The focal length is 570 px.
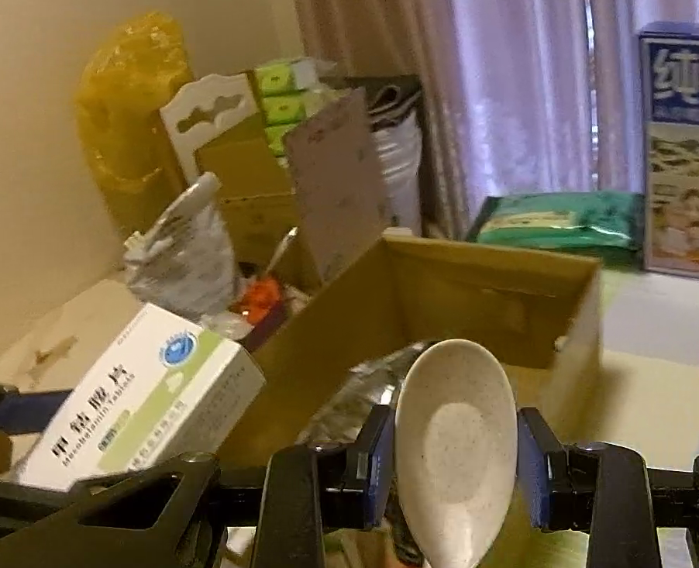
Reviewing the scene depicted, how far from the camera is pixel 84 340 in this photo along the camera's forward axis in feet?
4.606

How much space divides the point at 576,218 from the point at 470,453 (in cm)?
57.9

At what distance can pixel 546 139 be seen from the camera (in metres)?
1.635

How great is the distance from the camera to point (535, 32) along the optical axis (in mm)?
1462

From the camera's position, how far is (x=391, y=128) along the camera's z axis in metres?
1.574

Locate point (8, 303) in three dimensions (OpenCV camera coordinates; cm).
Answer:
(-99.6, 5.5, 146.7)

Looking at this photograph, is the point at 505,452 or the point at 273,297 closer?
the point at 505,452

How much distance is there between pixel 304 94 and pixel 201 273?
0.553 m

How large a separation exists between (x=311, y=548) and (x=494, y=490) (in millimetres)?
76

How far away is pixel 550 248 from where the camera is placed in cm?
65.4

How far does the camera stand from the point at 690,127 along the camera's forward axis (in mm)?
491

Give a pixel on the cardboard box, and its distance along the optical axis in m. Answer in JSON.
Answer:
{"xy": [480, 281], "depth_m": 0.511}

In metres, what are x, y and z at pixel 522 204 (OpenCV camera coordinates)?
(0.224, -0.104, 0.730)

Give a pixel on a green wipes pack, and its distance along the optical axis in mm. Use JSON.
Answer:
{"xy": [557, 219], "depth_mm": 657}

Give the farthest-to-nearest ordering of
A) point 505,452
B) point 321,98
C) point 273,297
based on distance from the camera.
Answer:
point 321,98
point 273,297
point 505,452

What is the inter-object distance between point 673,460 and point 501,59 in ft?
4.682

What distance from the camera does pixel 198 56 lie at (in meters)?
1.798

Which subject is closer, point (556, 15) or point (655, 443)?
point (655, 443)

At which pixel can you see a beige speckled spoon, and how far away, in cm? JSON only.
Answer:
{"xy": [456, 444], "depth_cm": 13.8}

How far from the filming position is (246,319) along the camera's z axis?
118.9cm
